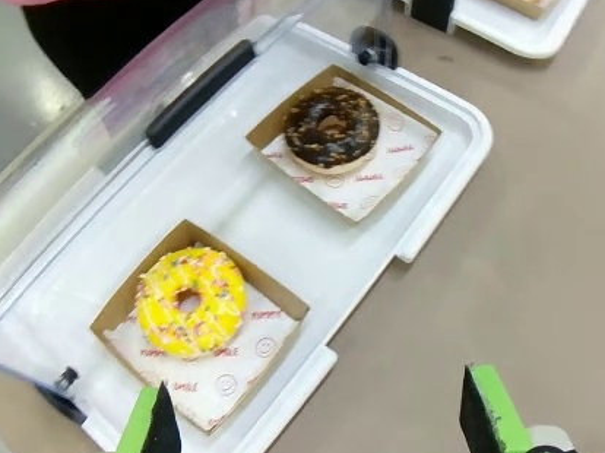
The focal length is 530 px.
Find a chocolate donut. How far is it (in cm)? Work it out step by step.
Position in the image: (330, 123)
Opposite edges: (285, 130), (379, 130)
Apparent size = 379 − 285 = 94 px
Actual size ≈ 8.9 cm
Distance from the camera = focal length × actual size ÷ apparent size = 530 × 8.9 ÷ 94 = 50.2 cm
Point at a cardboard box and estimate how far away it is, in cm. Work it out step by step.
Position in the image: (409, 136)
Opposite edges: (288, 98), (404, 182)
Apparent size = √((404 − 288)² + (182 − 98)²) = 143 px
Actual size ≈ 14.2 cm
Distance from the camera = focal length × actual size ÷ apparent size = 530 × 14.2 ÷ 143 = 52.6 cm
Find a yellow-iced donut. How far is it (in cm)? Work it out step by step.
Position in the image: (202, 275)
Opposite edges: (136, 302), (244, 302)
Apparent size = 244 − 136 = 108 px
Actual size ≈ 9.2 cm
Distance from the camera = focal length × actual size ÷ apparent size = 530 × 9.2 ÷ 108 = 45.1 cm
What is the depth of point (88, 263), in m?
0.482
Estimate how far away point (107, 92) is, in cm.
33.9
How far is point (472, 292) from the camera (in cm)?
44.6
